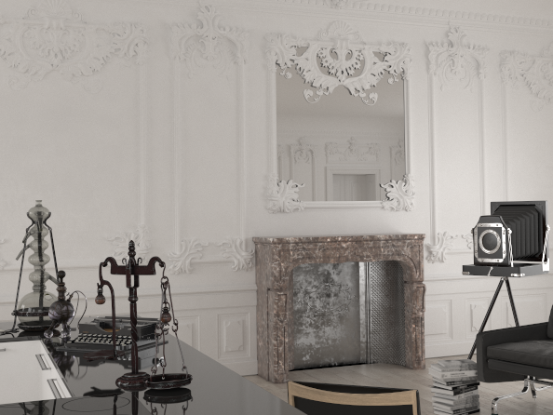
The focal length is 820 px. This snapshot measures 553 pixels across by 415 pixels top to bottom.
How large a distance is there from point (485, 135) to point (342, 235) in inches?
82.1

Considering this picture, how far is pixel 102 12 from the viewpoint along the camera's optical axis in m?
7.04

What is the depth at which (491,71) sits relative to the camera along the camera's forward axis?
8.37 m

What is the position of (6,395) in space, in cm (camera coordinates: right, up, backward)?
(-126, -88, -396)

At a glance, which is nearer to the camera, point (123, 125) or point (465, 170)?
point (123, 125)

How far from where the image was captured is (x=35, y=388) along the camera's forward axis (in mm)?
4010

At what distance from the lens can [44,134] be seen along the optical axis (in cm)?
687

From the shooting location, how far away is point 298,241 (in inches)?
280

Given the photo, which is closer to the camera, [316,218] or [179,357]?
[179,357]

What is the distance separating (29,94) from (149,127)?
1.01 metres

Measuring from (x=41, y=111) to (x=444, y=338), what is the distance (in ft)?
14.3

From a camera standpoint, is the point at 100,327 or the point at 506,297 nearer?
the point at 100,327

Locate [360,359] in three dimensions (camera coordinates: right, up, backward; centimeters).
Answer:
(81, -147, -794)

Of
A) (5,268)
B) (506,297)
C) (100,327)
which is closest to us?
(100,327)

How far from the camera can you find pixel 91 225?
699 centimetres

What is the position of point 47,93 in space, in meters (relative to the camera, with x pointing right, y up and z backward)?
(-1.89, 0.94, -6.88)

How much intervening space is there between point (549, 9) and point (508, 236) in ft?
11.3

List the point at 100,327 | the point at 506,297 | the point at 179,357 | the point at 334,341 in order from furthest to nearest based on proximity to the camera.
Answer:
the point at 506,297 > the point at 334,341 > the point at 100,327 > the point at 179,357

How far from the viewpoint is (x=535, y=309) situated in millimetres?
8499

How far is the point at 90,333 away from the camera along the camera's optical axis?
145 inches

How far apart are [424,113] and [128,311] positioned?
11.2 feet

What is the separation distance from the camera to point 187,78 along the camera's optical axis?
7280 mm

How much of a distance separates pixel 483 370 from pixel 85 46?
13.6 feet
